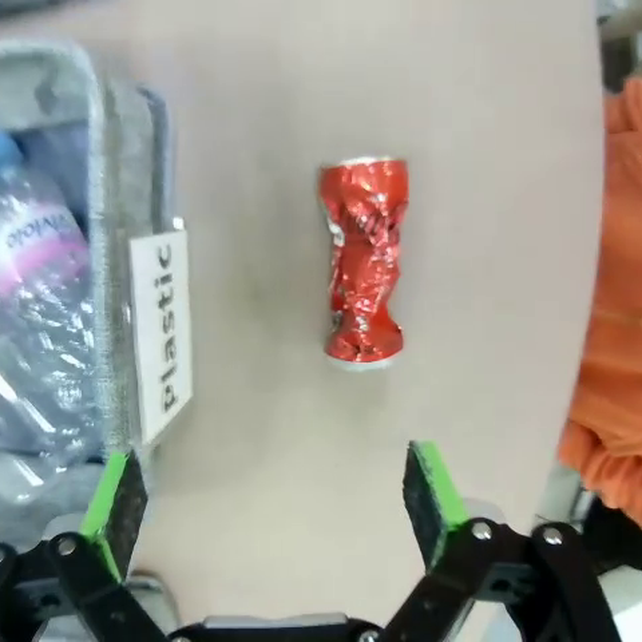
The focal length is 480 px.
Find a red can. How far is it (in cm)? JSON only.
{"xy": [361, 190], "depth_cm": 24.8}
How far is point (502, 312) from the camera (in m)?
0.32
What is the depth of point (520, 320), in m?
0.33
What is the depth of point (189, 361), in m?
0.30
